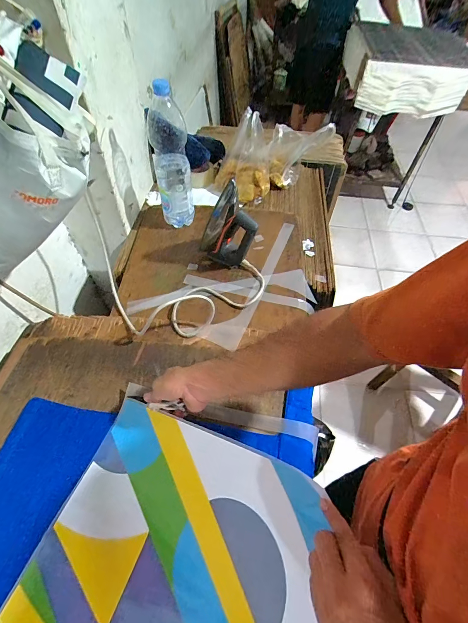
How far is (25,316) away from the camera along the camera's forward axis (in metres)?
0.752

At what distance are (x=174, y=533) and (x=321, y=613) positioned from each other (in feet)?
0.776

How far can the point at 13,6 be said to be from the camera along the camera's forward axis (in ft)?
1.598

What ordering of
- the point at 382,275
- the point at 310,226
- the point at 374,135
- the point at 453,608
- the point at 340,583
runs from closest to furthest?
the point at 453,608
the point at 340,583
the point at 310,226
the point at 382,275
the point at 374,135

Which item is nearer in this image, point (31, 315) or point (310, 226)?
point (31, 315)

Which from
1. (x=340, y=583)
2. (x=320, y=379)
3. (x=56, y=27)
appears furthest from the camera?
(x=56, y=27)

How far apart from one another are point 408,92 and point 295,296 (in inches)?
56.73

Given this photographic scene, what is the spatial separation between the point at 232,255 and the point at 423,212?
2195 mm

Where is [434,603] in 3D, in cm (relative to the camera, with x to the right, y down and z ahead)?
(16.5, 24.0, 25.5)

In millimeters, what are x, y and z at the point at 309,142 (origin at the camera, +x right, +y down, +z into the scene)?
(232, -514, 945)

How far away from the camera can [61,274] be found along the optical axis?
88.1 cm

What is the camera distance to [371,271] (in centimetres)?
194.1

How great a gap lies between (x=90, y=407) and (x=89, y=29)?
0.725 meters

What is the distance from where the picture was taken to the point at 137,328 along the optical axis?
2.263ft

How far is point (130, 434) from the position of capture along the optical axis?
1.776 feet

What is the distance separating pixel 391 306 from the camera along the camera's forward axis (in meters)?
0.314

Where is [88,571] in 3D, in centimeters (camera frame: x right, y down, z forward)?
(-20.5, 36.8, 43.8)

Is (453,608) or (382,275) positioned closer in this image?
(453,608)

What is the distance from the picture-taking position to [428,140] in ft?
7.548

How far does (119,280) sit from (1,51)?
0.495m

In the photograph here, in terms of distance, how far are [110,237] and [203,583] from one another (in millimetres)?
810

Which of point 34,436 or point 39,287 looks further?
point 39,287

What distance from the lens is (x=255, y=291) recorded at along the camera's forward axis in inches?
29.83
